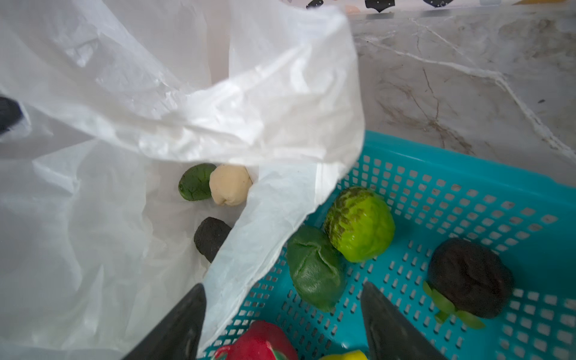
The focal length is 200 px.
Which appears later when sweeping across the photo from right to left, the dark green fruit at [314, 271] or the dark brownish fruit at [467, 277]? The dark green fruit
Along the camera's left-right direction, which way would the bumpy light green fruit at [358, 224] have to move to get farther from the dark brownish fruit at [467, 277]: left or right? Left
